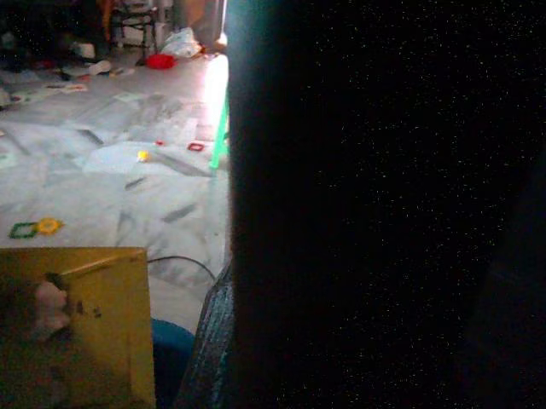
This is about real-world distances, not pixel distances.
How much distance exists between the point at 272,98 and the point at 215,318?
0.161 feet

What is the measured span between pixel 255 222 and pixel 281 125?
15 mm

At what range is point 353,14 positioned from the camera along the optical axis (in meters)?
0.048

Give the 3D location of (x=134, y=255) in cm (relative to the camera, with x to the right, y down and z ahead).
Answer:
(-23.0, 8.8, 57.5)

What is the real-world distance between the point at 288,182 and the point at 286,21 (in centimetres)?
2.2

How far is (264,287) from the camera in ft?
0.192

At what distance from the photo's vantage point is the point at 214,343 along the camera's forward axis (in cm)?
6.9

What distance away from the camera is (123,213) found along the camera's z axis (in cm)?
126.9

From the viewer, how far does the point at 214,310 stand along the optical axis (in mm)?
78

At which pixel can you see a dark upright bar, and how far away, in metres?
(265, 204), 0.054 metres

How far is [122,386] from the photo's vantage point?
20.57 inches

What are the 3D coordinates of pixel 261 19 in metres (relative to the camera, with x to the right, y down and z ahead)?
(-0.002, -0.025, 0.047)

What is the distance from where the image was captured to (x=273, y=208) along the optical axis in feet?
0.178

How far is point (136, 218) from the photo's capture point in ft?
4.125
